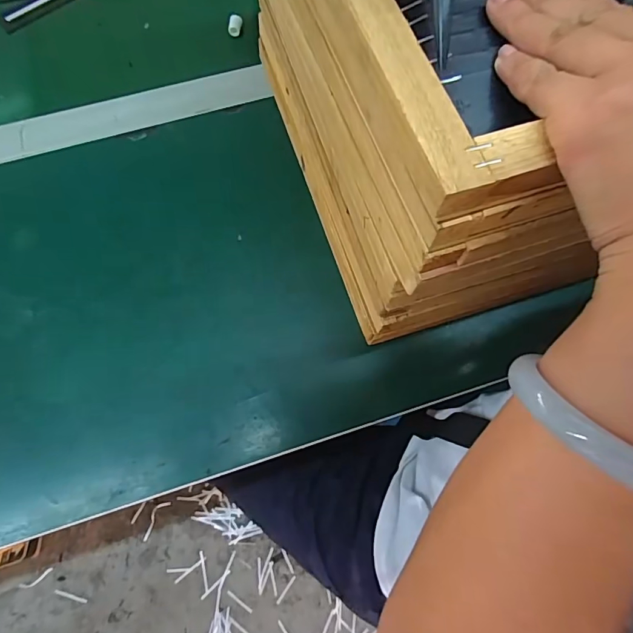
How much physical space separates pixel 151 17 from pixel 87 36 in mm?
68

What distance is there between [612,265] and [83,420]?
31.1 cm

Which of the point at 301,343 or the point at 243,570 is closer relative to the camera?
the point at 301,343

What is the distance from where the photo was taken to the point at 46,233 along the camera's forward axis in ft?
1.115

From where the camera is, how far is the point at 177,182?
361 millimetres

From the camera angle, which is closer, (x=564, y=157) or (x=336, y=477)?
(x=564, y=157)

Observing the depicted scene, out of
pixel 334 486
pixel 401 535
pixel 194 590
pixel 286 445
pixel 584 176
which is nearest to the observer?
pixel 584 176

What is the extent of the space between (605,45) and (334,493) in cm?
39.9

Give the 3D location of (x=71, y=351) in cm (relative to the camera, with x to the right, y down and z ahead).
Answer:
(-18.0, 2.5, 31.3)

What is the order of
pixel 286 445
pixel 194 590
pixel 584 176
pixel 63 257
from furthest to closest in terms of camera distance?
pixel 194 590
pixel 63 257
pixel 286 445
pixel 584 176

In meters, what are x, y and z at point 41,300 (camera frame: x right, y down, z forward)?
(-0.210, -0.012, 0.324)

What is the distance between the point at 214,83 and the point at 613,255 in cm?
36.8

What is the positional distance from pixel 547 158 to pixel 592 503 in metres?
0.113

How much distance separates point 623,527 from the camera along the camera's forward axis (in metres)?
0.137

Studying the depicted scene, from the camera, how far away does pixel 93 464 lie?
28.5 centimetres

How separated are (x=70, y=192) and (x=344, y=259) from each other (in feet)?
0.779

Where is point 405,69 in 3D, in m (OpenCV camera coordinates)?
(0.033, -0.092, 0.162)

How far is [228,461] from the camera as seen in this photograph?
291 millimetres

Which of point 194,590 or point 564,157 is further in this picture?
point 194,590

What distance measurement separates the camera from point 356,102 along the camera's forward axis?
0.679 ft

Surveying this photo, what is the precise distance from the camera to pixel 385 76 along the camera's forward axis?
0.163 m

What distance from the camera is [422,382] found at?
31.3 cm

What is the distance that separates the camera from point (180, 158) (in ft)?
1.209
